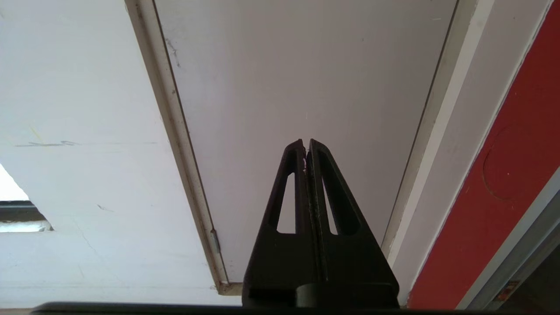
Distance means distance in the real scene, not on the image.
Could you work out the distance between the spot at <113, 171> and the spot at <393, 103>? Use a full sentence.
The distance of the spot at <113, 171> from the spot at <393, 103> is about 62.5 centimetres.
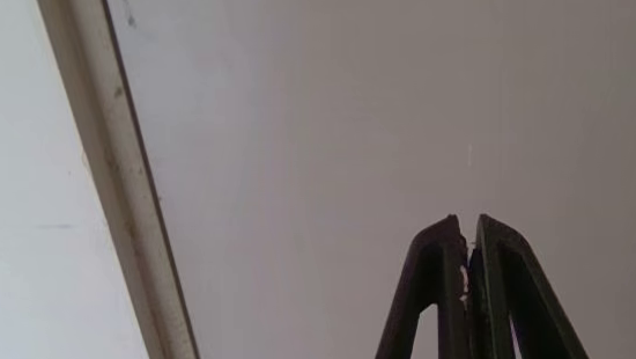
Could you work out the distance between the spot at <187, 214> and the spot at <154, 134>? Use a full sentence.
The distance of the spot at <187, 214> from the spot at <154, 134> is about 7.5 centimetres.
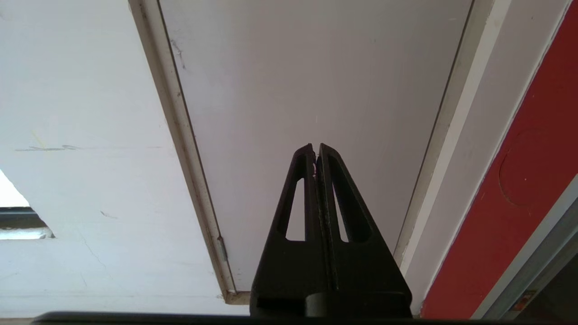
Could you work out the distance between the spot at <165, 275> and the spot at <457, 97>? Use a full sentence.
The distance of the spot at <165, 275> from the spot at <457, 97> is about 89.0 centimetres.
